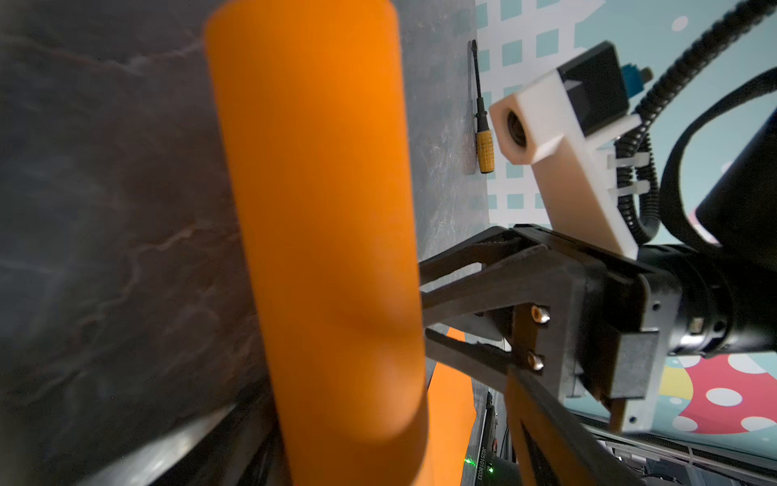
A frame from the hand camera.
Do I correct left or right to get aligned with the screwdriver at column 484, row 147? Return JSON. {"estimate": "right"}
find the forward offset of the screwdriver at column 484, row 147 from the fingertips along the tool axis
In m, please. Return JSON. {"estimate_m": 0.330}
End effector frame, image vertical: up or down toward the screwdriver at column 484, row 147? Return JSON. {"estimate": "up"}
